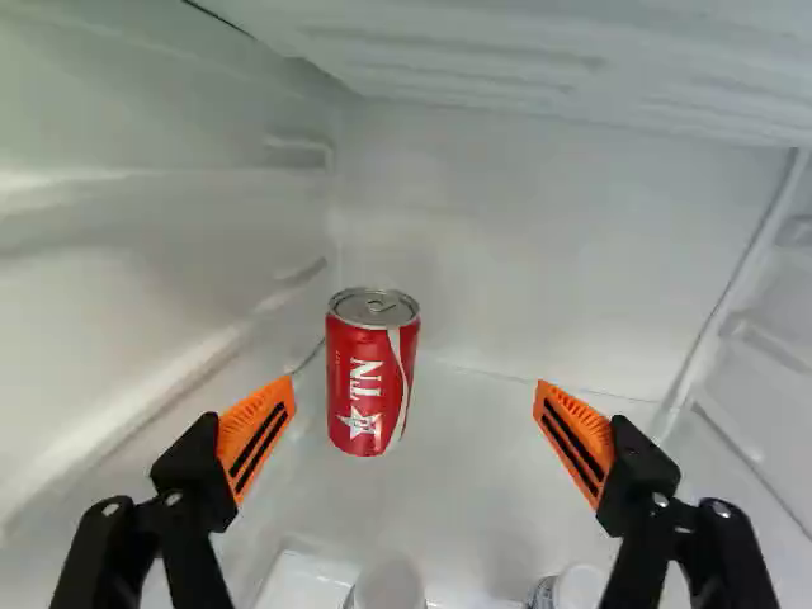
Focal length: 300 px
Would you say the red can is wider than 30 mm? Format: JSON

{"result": true}

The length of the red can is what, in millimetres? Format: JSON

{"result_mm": 111}

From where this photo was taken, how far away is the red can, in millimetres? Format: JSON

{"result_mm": 171}

